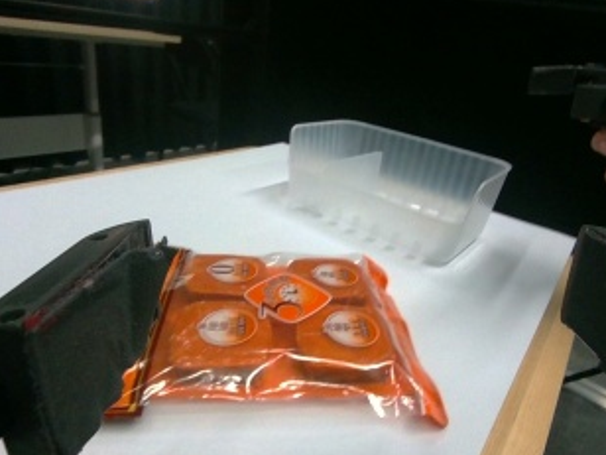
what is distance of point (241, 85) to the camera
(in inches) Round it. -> approximately 64 inches
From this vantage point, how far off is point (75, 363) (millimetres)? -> approximately 66 millimetres
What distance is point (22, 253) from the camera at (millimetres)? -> approximately 365 millimetres
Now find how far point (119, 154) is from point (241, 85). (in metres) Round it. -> approximately 1.23 metres
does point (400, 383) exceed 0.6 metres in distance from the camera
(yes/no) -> no
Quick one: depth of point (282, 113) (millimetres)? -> approximately 1662 millimetres
